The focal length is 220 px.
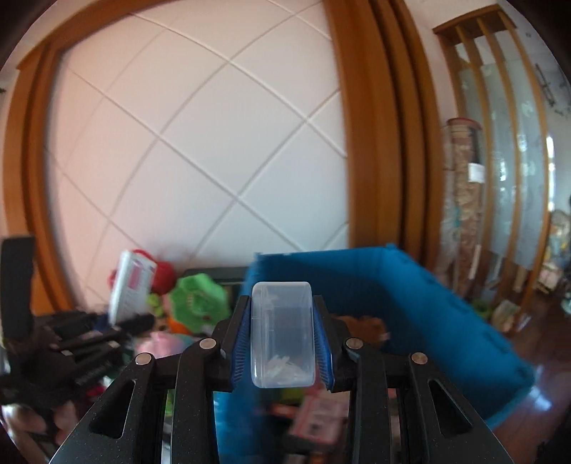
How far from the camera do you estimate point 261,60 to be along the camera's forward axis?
2.168 feet

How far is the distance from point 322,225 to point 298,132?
391mm

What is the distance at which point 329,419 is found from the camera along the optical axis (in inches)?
12.05

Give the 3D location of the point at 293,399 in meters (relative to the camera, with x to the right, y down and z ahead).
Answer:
(0.028, 0.359, 0.416)

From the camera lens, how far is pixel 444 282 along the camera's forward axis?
3.020 ft

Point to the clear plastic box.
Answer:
[282,336]

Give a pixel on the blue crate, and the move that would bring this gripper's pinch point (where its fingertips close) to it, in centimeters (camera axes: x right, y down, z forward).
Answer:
[428, 296], offset (31.2, 7.6, 25.3)

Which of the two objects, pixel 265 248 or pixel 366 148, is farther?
pixel 265 248

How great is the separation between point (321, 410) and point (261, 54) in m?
1.153

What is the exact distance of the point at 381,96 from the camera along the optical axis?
0.637 metres

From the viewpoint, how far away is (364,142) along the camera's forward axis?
0.720 m

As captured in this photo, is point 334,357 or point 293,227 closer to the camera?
point 334,357

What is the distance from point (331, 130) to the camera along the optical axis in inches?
31.20

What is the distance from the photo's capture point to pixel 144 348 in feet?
1.493

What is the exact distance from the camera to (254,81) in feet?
2.262

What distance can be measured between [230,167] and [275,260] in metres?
0.413

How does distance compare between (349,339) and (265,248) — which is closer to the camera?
(349,339)

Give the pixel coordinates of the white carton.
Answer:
(130, 289)

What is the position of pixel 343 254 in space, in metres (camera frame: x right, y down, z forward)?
(0.176, 0.031, 0.606)

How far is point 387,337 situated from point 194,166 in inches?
33.94
